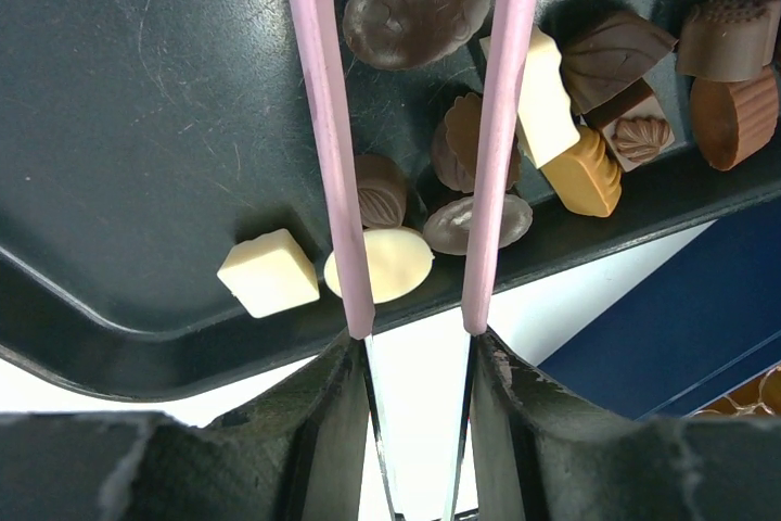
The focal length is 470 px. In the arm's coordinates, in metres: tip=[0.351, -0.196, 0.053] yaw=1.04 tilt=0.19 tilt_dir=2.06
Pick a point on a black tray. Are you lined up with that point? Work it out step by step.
Black tray: pixel (138, 143)
Spot straight below the gripper: (412, 270)
Error right in the image ~ -0.082 m
Error up in the image ~ 0.046 m
Image right, in the arm's axes = (cos(yaw), sin(yaw)) = (cos(1.04), sin(1.04)) = (0.506, 0.862)
Image up, in the arm's axes = (-sin(yaw), cos(yaw)) = (-0.862, 0.506)
Move = error right * image right + error up * image up = -0.082 * (0.506, 0.862) + 0.046 * (-0.862, 0.506) = (-0.081, -0.047) m
Target = tip + move = (0.351, -0.196) + (-0.081, -0.047) = (0.270, -0.243) m
Length of the move = sqrt((-0.081)**2 + (-0.047)**2) = 0.094 m
Lined up (within 0.02 m)? 0.094 >= 0.02, so no
